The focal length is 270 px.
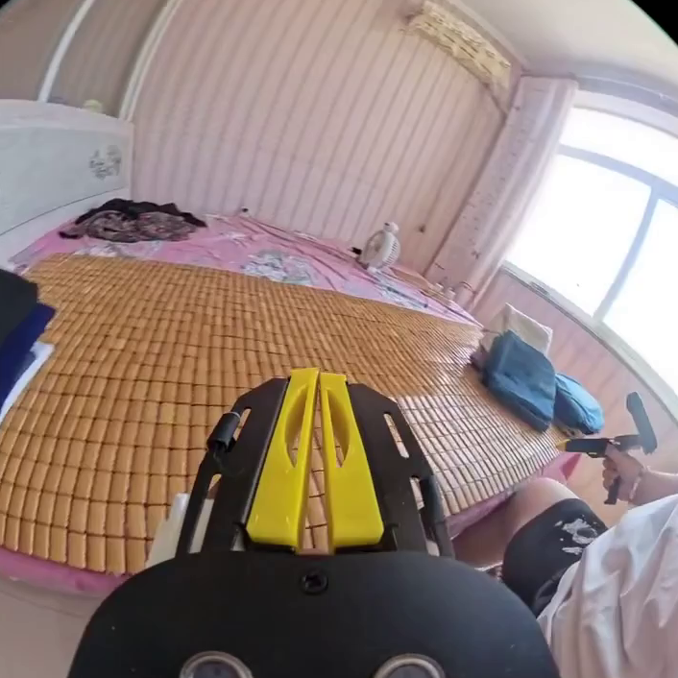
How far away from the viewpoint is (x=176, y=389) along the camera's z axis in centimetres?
37.8

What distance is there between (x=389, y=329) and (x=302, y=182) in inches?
61.06

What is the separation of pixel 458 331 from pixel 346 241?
1.356 metres

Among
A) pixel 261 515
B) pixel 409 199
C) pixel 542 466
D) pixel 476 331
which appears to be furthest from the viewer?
pixel 409 199

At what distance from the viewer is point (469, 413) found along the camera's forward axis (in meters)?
0.670

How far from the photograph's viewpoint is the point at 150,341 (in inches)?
17.45

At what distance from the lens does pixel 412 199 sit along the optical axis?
221.2 cm

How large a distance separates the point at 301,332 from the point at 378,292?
26.99 inches

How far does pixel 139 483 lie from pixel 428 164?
8.903ft

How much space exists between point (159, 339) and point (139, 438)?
234 mm

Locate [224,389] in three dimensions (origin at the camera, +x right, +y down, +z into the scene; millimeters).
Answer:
(-193, 82, 422)

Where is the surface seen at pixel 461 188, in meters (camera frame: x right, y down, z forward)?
(1.185, -1.474, 2.280)

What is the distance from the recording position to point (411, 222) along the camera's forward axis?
233.5 centimetres

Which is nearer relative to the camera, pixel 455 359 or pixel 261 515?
pixel 261 515

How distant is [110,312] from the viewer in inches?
18.26

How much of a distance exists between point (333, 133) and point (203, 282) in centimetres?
172.9

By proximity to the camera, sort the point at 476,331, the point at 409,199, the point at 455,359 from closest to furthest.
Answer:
1. the point at 455,359
2. the point at 476,331
3. the point at 409,199

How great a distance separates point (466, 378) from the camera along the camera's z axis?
845 millimetres

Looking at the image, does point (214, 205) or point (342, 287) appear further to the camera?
point (214, 205)

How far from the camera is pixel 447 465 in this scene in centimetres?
47.3

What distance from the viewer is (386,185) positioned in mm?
2082

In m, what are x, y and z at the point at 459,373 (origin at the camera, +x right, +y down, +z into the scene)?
(0.407, 0.107, 0.856)

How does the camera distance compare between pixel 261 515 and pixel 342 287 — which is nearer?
pixel 261 515
